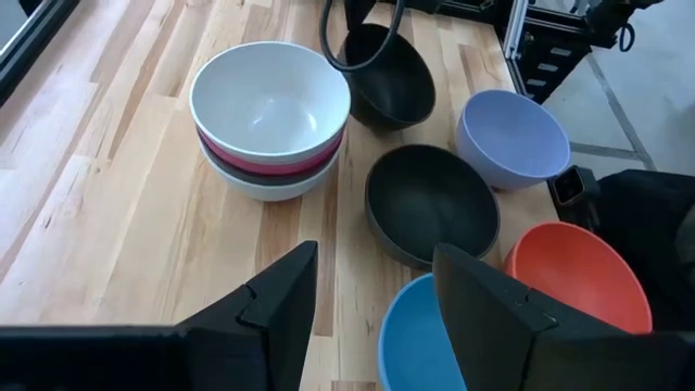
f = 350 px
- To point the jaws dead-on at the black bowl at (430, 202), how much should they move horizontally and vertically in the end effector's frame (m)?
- It's 0.089 m to the right and 0.099 m down in the gripper's frame.
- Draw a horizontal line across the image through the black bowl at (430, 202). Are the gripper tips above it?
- No.
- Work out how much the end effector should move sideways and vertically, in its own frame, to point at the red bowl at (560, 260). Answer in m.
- The in-plane displacement from the gripper axis to the red bowl at (560, 260) amounts to 0.243 m to the right and 0.157 m down.
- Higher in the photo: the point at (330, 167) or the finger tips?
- In the photo, the point at (330, 167) appears higher than the finger tips.
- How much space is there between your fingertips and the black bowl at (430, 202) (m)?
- 0.342 m in a straight line.
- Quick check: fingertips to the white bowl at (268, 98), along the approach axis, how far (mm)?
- About 314 mm, forward only.
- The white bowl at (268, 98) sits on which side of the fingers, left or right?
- Pretty sure it's left.
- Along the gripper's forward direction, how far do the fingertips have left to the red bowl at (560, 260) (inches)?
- Close to 10.8 in.
